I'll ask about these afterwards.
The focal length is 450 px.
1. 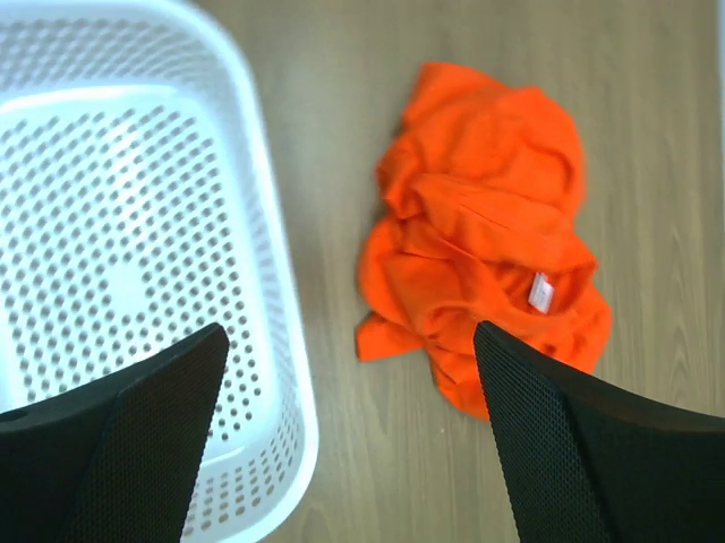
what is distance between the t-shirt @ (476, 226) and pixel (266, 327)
17.5 centimetres.
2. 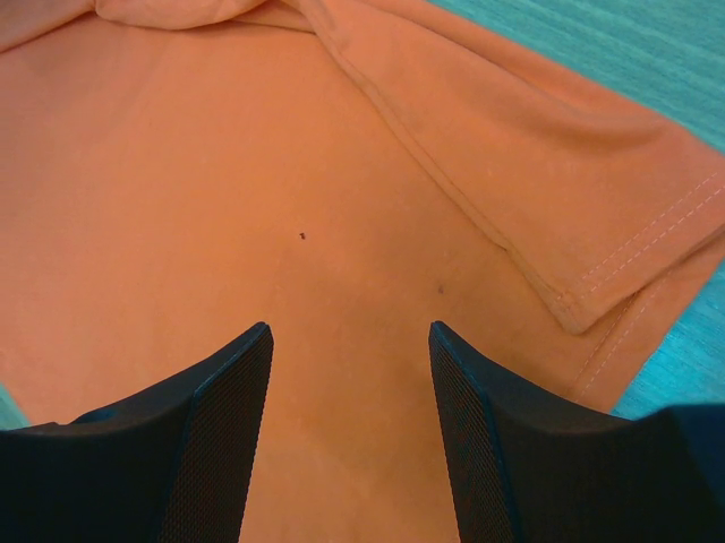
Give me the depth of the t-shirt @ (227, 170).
25.9 centimetres.
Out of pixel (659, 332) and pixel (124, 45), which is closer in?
Pixel (659, 332).
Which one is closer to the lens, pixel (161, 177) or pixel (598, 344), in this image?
Pixel (598, 344).
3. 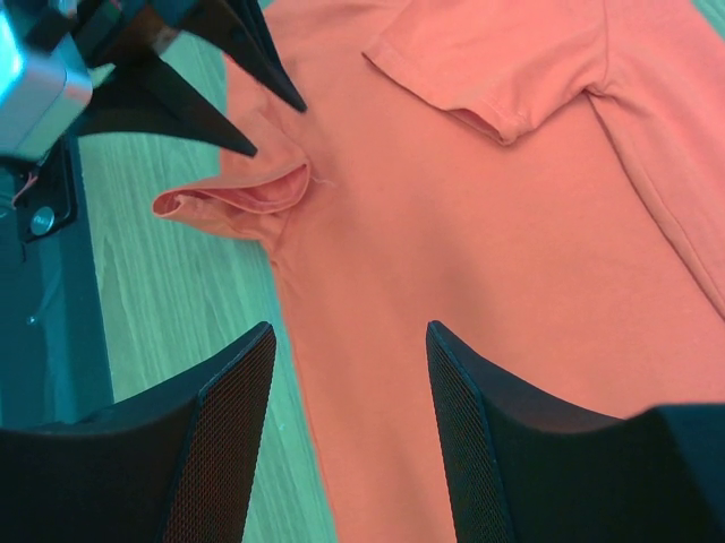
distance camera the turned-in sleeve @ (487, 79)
31.8 centimetres.
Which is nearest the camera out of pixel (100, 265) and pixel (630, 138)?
Pixel (630, 138).
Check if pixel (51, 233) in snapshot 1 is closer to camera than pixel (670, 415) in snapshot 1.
No.
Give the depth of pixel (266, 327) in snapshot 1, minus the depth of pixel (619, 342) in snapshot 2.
15.9 centimetres.
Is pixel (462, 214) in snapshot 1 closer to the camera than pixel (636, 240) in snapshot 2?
No.
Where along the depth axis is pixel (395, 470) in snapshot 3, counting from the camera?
28.6 centimetres.
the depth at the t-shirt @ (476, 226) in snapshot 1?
32.2 centimetres.
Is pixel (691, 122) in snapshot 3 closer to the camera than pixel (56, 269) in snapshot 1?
Yes.
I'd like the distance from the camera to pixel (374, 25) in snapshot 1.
37.7 centimetres.
